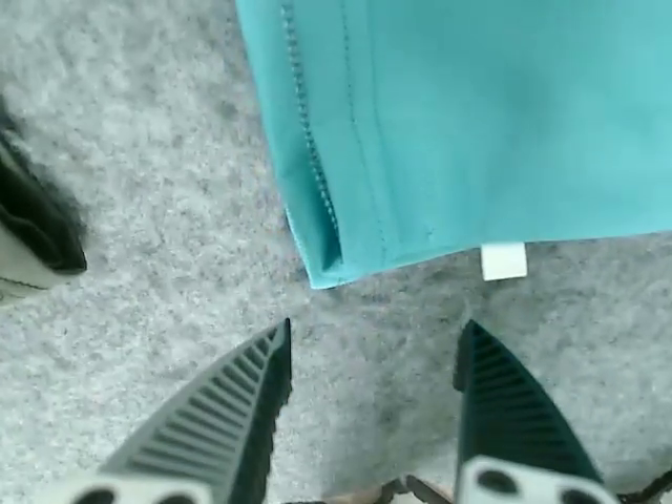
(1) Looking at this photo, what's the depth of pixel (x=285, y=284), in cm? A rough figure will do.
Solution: 16 cm
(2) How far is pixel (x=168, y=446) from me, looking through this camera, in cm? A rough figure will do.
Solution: 8 cm
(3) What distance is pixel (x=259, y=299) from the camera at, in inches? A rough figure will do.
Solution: 6 in
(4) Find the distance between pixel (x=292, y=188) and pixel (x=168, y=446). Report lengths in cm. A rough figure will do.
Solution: 7 cm
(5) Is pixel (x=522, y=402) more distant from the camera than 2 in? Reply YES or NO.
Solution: YES
